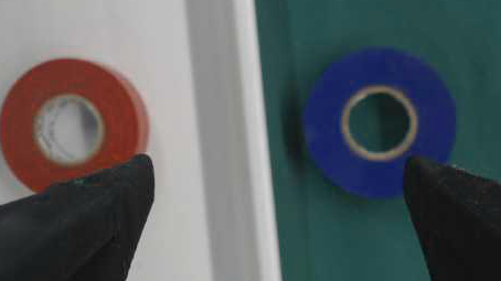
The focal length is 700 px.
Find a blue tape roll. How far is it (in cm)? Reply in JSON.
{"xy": [371, 71], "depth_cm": 34.9}
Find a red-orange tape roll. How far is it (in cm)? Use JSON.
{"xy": [60, 82], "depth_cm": 36.0}
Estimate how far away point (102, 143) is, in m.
0.36
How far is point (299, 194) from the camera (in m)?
0.37
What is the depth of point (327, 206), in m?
0.37
